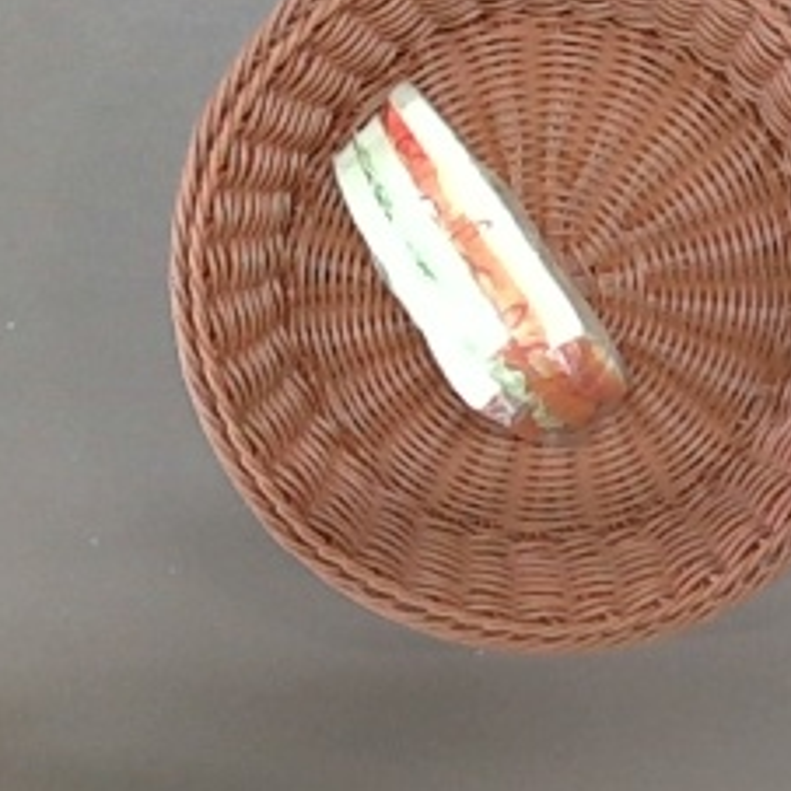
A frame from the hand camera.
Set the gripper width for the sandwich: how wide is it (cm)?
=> 5.3
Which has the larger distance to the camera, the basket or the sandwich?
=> basket
